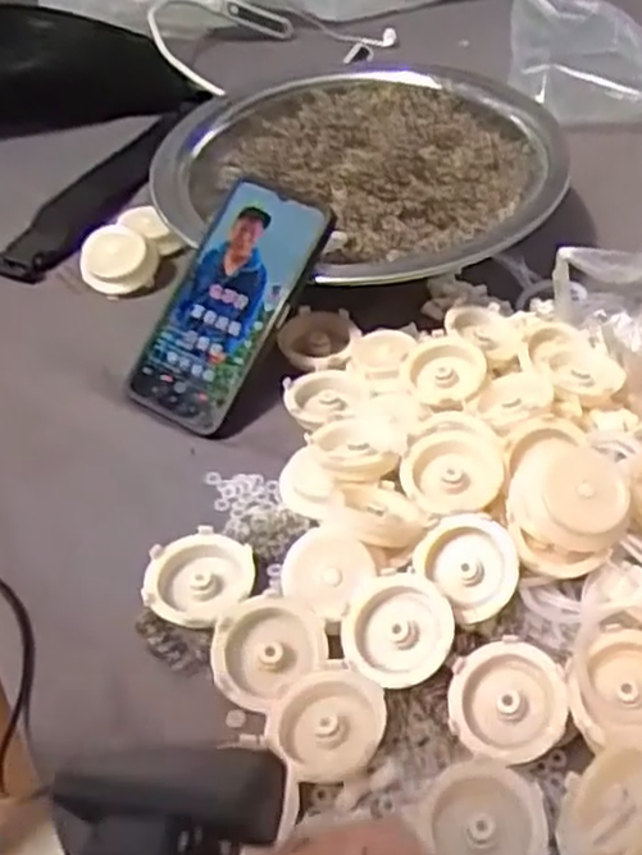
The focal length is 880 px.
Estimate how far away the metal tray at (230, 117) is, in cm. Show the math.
Edges: (148, 179), (569, 179)
True span parallel to the image plane ≈ 32.0 cm
Apparent span = 569 - 148 = 421 px
Depth = focal length · true span / apparent span = 880 · 32.0 / 421 = 66.9 cm
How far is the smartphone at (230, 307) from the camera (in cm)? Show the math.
Edges: (290, 196), (168, 420)
True span parallel to the image plane ≈ 16.0 cm
Apparent span = √((290 - 168)² + (420 - 196)²) = 255 px
Depth = focal length · true span / apparent span = 880 · 16.0 / 255 = 55.2 cm
